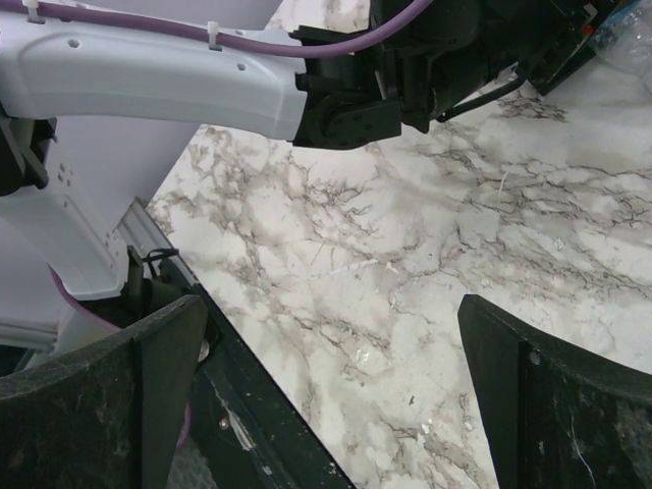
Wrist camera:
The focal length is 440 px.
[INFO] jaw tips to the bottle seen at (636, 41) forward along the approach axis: 30 cm.
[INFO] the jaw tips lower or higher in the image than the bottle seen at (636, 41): Lower.
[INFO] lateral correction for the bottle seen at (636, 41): Right.
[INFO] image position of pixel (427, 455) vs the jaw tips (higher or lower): Lower.
